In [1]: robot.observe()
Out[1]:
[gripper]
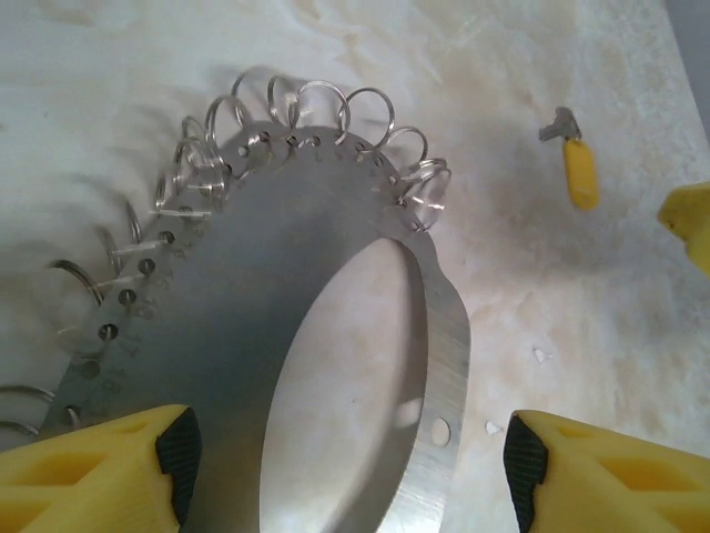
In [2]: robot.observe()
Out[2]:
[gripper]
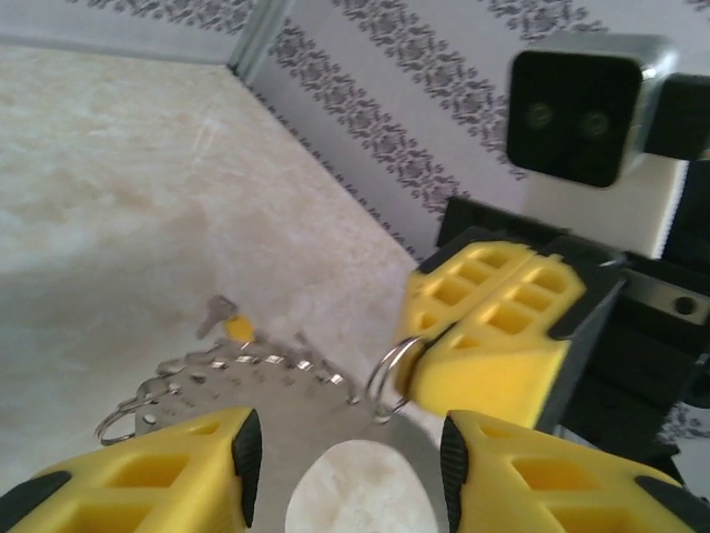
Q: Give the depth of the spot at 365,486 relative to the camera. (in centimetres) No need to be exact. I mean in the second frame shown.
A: about 35cm
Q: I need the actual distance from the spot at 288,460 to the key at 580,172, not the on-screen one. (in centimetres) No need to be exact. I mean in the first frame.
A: about 25cm
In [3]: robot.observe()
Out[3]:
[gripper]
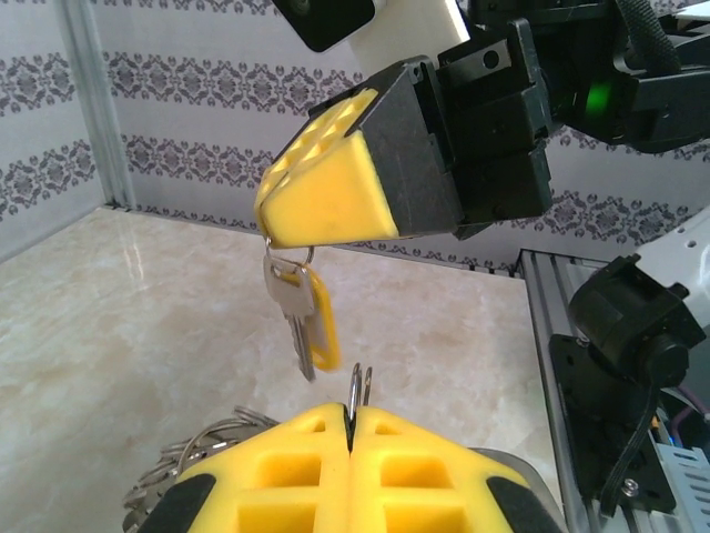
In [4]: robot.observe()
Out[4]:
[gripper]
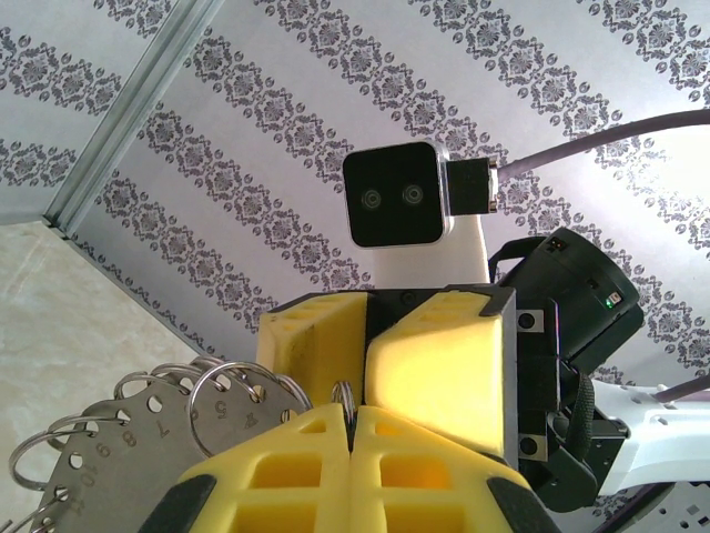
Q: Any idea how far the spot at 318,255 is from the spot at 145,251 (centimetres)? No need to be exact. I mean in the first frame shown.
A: about 5cm
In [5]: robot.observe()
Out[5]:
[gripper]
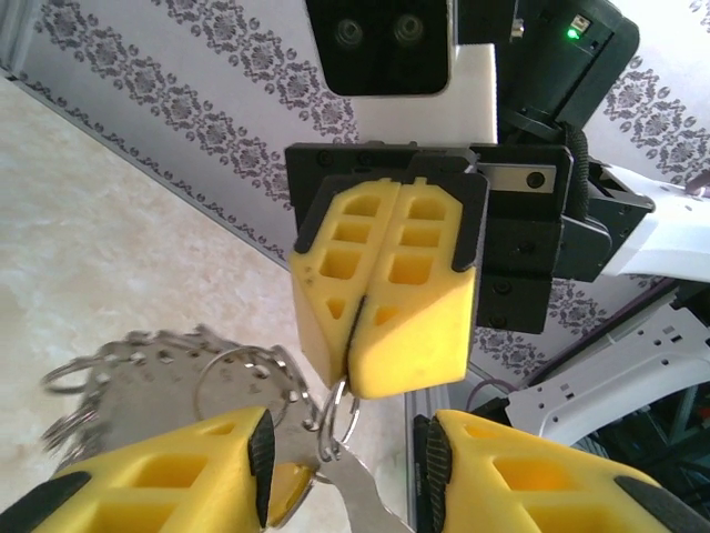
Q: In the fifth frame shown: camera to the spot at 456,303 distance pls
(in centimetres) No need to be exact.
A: about 11cm
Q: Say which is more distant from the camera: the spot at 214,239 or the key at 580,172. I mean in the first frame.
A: the key at 580,172
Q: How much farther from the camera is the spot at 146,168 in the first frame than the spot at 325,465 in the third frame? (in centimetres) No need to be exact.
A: 5cm
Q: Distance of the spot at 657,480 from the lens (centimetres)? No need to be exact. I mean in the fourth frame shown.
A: about 28cm
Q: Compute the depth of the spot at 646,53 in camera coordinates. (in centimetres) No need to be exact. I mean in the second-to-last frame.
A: about 58cm
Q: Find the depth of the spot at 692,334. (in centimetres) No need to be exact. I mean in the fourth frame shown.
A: about 64cm
